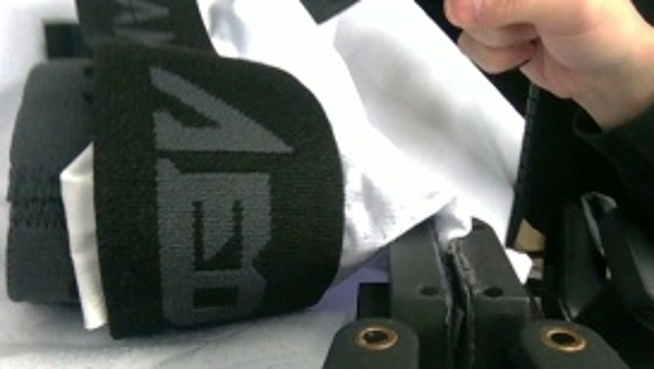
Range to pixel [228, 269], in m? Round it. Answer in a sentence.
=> The camera sees pixel [228, 269] at a depth of 0.11 m.
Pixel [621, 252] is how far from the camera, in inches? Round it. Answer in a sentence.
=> The z-distance from the camera to pixel [621, 252] is 12 in.
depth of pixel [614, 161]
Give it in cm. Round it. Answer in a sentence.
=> Pixel [614, 161] sits 31 cm from the camera.
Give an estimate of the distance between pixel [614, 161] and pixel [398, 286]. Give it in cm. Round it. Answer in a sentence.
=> The 3D distance between pixel [614, 161] and pixel [398, 286] comes to 28 cm.
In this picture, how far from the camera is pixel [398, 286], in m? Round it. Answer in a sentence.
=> The camera is separated from pixel [398, 286] by 0.09 m.
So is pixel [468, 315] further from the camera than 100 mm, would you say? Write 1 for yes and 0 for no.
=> 0
